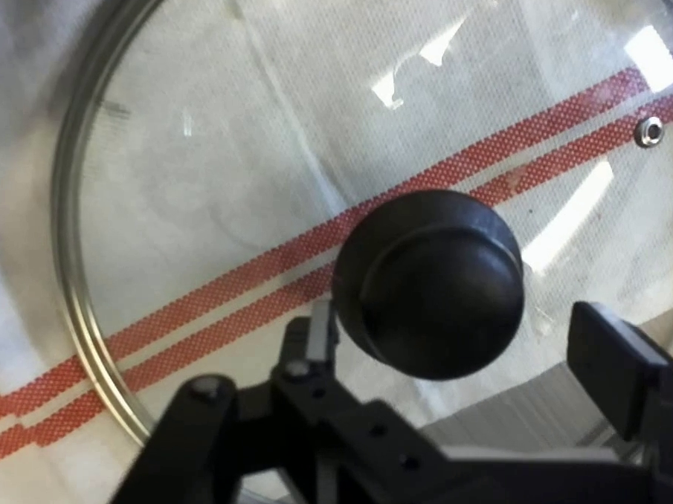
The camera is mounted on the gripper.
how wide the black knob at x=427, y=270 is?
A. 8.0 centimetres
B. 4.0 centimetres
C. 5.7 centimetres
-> C.
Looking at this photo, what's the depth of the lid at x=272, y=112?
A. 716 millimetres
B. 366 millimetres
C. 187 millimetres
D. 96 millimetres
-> C.
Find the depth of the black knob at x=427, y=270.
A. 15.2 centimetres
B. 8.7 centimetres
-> A.
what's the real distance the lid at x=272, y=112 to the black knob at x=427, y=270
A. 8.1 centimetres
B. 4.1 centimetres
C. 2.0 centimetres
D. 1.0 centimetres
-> A.
